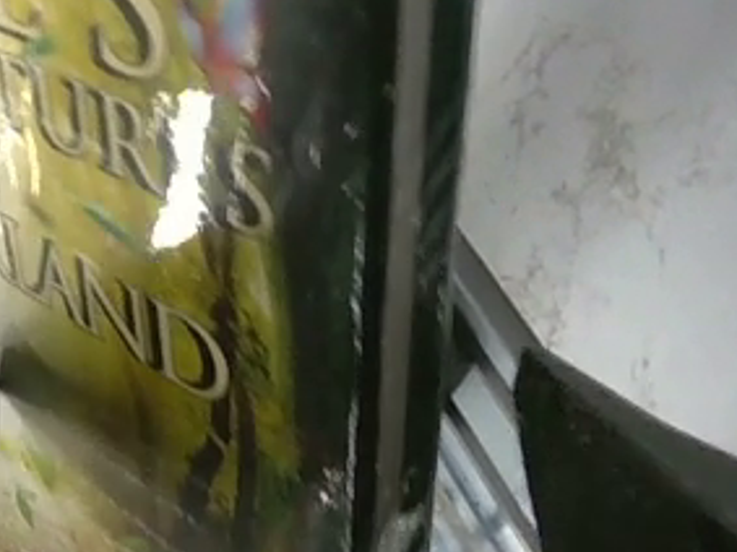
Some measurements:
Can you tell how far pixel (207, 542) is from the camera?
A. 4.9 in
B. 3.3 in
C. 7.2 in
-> A
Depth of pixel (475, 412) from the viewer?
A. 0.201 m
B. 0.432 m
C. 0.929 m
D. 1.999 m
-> B
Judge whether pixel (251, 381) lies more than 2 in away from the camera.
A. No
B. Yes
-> B
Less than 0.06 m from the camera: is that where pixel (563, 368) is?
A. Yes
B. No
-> B
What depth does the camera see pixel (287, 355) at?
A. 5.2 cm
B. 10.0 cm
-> B
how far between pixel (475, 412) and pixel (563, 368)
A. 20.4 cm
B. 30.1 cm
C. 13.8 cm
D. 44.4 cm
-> B
